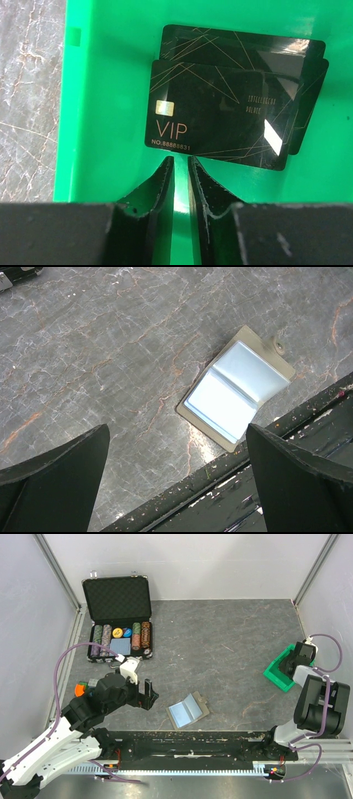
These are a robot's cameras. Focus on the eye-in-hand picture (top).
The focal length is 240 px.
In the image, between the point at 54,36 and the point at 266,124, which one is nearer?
the point at 266,124

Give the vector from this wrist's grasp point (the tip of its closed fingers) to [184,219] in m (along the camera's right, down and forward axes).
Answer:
(0.003, 0.046, 0.025)

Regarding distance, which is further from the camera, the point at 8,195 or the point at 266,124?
the point at 8,195

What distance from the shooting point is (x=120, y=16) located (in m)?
0.11

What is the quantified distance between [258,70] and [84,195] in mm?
109

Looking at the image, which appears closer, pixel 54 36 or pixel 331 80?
pixel 331 80

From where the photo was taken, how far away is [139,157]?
0.520 ft

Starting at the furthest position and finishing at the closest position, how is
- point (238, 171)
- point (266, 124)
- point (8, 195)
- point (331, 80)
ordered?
point (8, 195), point (238, 171), point (266, 124), point (331, 80)

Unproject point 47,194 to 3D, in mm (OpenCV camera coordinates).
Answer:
(-107, 51, 199)

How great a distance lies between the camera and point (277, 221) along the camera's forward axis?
3.2 cm

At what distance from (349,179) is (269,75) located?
6.6cm

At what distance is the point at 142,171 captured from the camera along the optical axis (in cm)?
16.6

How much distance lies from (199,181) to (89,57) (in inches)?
2.61

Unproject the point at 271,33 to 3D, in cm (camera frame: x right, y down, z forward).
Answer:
(5.2, -5.5, 12.9)

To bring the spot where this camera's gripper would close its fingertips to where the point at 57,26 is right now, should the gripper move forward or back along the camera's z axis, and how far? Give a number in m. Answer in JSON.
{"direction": "forward", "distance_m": 0.024}

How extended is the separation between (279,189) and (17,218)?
0.491 feet

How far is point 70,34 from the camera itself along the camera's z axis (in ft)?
0.30

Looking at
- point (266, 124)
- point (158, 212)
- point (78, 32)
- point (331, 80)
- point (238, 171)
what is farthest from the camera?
point (238, 171)

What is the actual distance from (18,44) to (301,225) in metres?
0.22

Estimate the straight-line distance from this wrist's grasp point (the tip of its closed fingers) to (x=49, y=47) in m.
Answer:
0.13

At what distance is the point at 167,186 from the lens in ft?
0.31

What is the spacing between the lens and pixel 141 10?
0.399 feet

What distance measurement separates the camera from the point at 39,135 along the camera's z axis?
19.1cm

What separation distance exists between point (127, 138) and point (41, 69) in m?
0.10

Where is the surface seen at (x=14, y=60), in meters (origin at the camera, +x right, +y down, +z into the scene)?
(-0.124, -0.055, 0.185)

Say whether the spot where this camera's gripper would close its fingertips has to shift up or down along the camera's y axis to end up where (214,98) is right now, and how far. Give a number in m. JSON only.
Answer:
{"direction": "up", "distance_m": 0.037}

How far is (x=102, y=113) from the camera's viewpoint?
11.0cm
